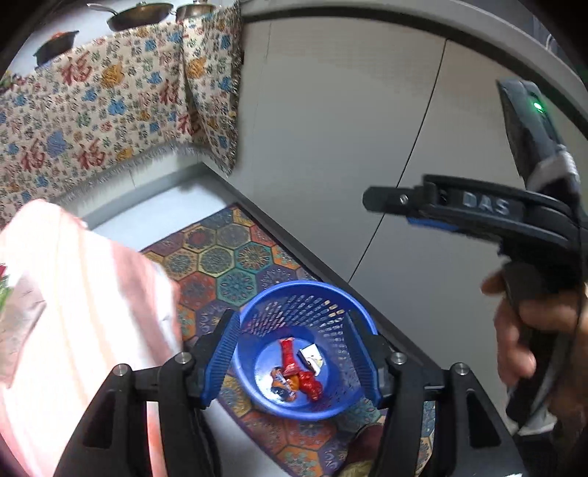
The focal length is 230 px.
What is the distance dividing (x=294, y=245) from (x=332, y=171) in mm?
321

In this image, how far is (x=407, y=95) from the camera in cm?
25.5

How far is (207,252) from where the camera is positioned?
74.0cm

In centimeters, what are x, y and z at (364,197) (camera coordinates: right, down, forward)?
(5.3, -4.0, 15.1)

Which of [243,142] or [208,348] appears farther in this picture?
[243,142]

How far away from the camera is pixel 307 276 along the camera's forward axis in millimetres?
726

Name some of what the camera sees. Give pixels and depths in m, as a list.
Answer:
- patterned mat [235,264]: 0.723 m
- red wrapper [310,386]: 0.473 m
- orange-and-blue wrapper [283,383]: 0.484 m
- blue basket [257,315]: 0.405 m

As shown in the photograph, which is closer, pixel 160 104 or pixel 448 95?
pixel 448 95

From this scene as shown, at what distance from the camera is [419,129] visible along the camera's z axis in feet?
0.904

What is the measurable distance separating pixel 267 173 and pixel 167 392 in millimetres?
644

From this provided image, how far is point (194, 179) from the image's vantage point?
3.315ft

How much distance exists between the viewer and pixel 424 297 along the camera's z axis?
0.421 m

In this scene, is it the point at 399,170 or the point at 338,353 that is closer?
the point at 399,170

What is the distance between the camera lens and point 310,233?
0.619 metres

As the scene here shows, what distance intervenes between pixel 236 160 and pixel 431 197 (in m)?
0.743

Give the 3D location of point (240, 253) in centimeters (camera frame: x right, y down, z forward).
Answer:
(-17.0, 0.0, 75.7)

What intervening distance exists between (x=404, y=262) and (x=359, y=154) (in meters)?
0.236

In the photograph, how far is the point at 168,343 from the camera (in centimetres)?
21.4
